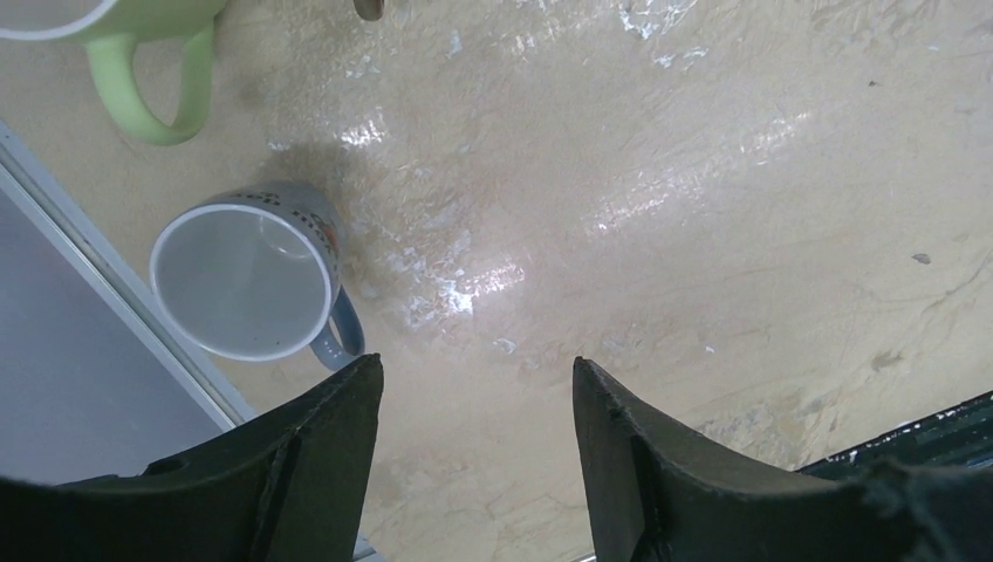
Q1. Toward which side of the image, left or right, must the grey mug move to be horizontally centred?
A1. right

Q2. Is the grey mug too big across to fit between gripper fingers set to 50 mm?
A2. yes

